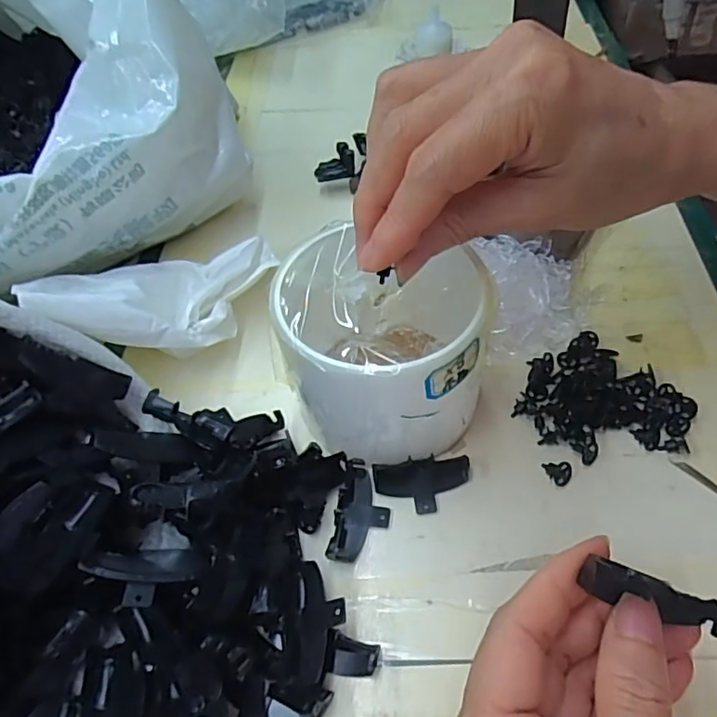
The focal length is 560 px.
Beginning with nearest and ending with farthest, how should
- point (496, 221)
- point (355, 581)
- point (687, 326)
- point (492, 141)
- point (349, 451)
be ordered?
point (492, 141) → point (496, 221) → point (355, 581) → point (349, 451) → point (687, 326)

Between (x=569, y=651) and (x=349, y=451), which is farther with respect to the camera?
(x=349, y=451)

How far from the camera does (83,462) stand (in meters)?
0.22

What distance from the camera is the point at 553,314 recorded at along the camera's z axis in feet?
0.95

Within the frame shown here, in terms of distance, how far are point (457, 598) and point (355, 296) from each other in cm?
12.4

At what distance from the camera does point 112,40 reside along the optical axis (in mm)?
285

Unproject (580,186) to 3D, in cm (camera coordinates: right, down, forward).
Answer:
(7.2, -5.5, 17.7)

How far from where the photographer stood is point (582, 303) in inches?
11.74

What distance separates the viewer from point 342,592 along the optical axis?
0.22m

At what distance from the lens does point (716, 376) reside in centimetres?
26.2

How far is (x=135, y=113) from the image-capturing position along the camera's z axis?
0.29 metres

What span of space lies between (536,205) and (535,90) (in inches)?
1.56

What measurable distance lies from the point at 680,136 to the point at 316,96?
0.35m

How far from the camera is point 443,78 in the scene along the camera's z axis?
184 millimetres

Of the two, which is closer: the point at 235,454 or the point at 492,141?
the point at 492,141

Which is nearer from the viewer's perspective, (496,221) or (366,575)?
(496,221)

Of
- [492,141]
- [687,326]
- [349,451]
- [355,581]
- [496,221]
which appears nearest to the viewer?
[492,141]

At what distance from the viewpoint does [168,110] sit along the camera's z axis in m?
0.28

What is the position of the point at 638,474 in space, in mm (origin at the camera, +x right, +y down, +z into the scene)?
(122, 50, 236)

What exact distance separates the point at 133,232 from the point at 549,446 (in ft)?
0.79

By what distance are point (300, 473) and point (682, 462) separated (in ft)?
0.55

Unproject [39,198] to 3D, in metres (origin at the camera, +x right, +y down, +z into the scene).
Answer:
(-0.138, -0.070, 0.258)

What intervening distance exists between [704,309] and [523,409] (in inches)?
4.88
